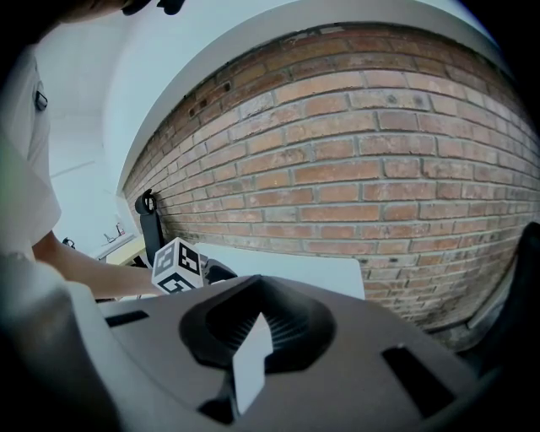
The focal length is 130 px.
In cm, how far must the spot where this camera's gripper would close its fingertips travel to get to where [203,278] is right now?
20.5

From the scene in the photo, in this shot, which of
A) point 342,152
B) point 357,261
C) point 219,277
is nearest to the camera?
point 342,152

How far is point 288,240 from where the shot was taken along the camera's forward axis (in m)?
0.44

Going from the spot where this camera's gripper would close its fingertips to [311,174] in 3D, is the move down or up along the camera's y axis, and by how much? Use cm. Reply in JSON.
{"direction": "up", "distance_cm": 16.3}

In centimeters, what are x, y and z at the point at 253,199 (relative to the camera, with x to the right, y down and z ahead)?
(-5.3, -5.4, 43.0)

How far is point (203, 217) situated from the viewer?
1.917ft

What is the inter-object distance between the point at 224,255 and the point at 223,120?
1.742 feet

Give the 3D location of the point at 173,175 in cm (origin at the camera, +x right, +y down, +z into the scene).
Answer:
(-50.9, -21.0, 57.2)

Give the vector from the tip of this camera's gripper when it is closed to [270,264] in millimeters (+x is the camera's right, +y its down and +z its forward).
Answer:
(12, 120, 324)

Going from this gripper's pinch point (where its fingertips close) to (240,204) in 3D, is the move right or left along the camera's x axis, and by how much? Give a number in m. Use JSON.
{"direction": "left", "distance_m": 0.100}

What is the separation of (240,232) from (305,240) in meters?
0.26

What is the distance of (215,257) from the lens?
53.4 centimetres

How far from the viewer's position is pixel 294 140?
30.7 cm

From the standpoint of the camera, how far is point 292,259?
43.1cm

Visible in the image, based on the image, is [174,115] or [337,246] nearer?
[337,246]

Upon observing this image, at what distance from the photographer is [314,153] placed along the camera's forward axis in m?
0.30

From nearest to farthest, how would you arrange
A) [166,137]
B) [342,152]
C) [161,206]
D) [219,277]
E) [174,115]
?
[342,152]
[219,277]
[174,115]
[166,137]
[161,206]

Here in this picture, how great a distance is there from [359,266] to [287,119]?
18.25 inches

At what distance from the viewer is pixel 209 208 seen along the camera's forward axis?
1.779ft

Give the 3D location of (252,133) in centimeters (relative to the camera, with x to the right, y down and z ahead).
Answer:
(-4.9, -24.3, 34.1)

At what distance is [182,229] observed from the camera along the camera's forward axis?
73.3 cm

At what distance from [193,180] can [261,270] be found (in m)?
0.48

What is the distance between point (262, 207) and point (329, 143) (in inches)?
10.90

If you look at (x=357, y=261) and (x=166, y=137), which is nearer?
(x=357, y=261)

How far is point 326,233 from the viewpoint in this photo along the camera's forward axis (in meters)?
0.37

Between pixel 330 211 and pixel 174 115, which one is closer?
pixel 330 211

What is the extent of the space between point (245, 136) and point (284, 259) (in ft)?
1.41
